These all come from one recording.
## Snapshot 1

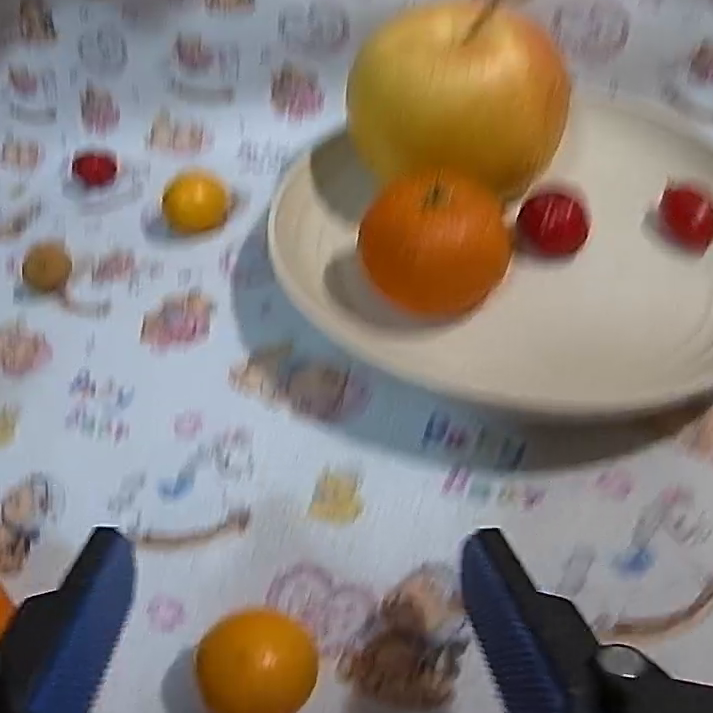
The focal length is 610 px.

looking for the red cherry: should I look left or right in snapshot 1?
right
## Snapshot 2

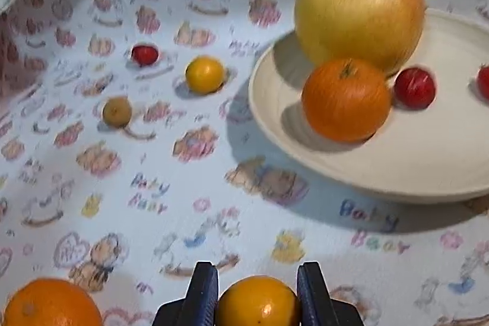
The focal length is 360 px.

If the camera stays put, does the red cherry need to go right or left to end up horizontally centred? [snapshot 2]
right
